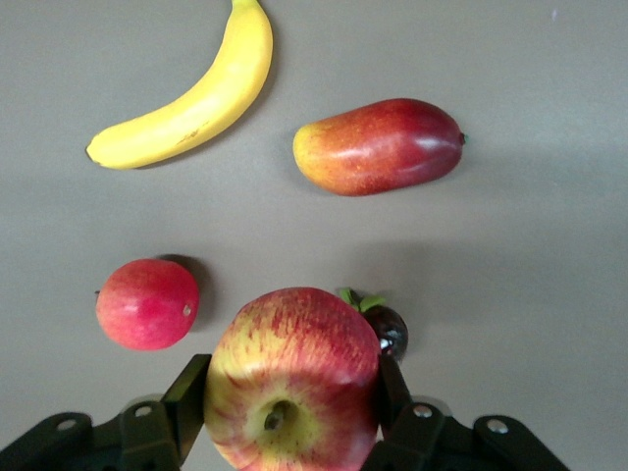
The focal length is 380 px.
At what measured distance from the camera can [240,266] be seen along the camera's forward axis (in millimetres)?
346

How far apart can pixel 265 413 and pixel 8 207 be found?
14.66 inches

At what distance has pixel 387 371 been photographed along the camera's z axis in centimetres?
14.1

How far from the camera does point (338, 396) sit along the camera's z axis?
0.422ft

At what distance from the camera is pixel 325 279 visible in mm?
339

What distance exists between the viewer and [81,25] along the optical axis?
0.319m

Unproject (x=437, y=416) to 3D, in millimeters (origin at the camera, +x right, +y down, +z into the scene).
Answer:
(35, 51, 109)

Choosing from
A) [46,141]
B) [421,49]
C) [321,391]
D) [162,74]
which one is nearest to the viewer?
[321,391]

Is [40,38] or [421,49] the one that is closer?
[421,49]

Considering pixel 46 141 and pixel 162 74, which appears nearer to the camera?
pixel 162 74

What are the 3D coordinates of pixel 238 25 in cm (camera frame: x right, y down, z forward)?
(-5.8, -15.8, 27.7)

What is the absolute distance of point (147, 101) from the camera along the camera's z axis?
1.067 ft

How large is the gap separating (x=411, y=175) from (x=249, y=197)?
0.142 m

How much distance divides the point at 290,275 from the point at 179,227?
111mm

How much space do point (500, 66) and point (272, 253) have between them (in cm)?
23.7

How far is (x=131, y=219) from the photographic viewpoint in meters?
0.349

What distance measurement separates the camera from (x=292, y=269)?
34.1cm
